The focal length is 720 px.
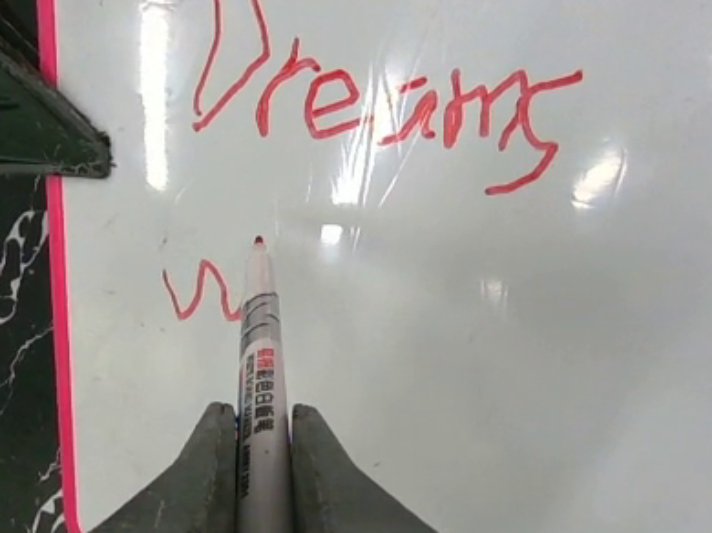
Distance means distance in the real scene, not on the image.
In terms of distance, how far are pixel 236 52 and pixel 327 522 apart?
0.591 ft

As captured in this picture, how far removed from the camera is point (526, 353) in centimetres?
23.7

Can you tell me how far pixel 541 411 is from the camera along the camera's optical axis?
0.242 metres

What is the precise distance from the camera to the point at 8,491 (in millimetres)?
338

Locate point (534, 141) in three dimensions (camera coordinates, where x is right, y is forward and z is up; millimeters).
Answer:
(52, 222, 36)

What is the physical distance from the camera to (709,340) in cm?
22.7

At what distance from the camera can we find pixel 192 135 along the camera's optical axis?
0.239m

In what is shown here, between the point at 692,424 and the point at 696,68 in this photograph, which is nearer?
the point at 696,68

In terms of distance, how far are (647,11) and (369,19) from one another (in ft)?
0.250

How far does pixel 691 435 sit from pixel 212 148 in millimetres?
180

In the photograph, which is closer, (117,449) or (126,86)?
(126,86)

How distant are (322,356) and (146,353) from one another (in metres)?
0.069

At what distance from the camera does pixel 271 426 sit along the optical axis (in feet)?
0.428

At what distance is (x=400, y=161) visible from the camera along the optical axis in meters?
0.230

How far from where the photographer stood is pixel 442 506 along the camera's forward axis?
0.256 meters

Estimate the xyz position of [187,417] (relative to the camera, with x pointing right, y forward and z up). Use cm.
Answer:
(-6.5, 26.7, -5.8)

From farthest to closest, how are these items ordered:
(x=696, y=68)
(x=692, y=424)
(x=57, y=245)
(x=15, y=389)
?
(x=15, y=389) → (x=57, y=245) → (x=692, y=424) → (x=696, y=68)

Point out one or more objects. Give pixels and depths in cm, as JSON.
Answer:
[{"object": "slim red-and-white marker pen", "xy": [261, 345], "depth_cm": 16.4}]
